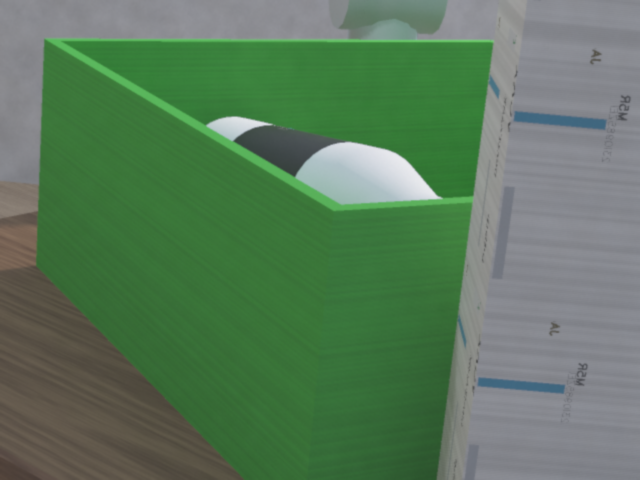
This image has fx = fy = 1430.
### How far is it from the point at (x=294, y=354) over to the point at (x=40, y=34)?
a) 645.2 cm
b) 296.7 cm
b) 296.7 cm

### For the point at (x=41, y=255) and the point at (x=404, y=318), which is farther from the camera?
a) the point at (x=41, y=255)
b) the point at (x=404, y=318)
a) the point at (x=41, y=255)

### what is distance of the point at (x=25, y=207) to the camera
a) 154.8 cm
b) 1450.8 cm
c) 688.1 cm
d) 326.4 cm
d) 326.4 cm

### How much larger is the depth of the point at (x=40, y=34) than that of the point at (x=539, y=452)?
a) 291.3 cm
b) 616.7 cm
a) 291.3 cm

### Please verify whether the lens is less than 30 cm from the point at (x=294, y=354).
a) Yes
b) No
b) No

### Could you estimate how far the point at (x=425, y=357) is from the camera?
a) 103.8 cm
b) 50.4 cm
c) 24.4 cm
b) 50.4 cm

